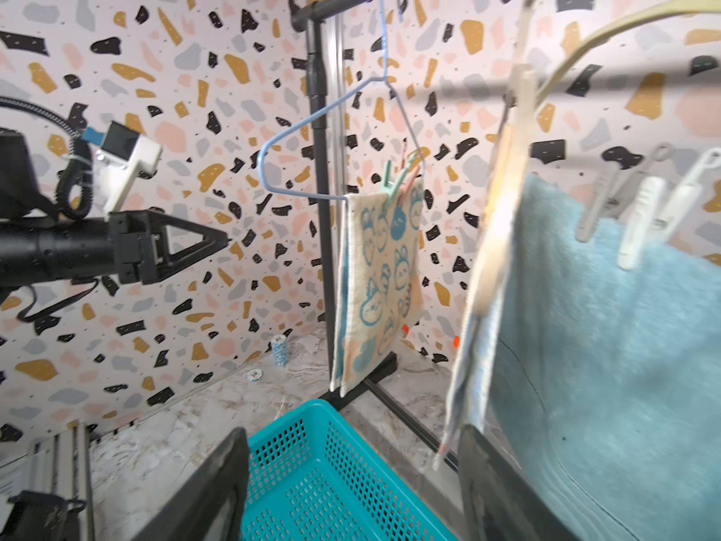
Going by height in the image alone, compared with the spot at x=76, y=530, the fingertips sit higher.
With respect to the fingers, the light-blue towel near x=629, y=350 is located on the right.
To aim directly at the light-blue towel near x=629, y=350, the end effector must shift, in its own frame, down.
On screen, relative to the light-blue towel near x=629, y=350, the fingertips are lower.
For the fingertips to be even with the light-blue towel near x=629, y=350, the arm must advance 10.0 cm.
